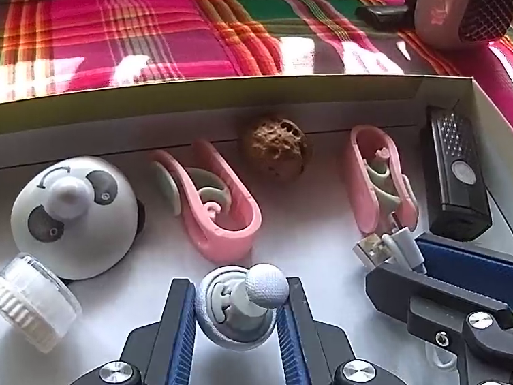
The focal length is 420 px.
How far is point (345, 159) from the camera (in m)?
0.176
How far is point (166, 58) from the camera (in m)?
0.219
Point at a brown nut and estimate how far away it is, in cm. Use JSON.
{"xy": [276, 144], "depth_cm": 15.5}
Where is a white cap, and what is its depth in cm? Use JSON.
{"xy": [30, 311], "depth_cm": 10.0}
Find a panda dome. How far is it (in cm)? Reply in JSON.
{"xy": [75, 216], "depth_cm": 12.7}
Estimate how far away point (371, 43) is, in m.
0.268
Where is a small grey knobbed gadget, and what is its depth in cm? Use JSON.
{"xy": [238, 315], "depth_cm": 10.8}
